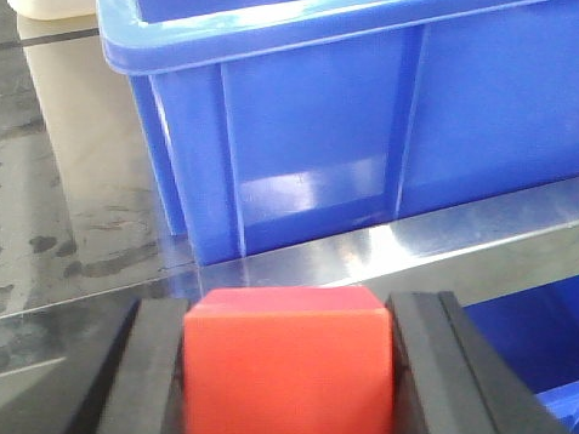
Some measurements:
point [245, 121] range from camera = 29 centimetres
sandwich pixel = no sandwich in this image
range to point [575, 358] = 86 centimetres
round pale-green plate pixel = can't see any round pale-green plate
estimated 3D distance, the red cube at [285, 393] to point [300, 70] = 21 centimetres
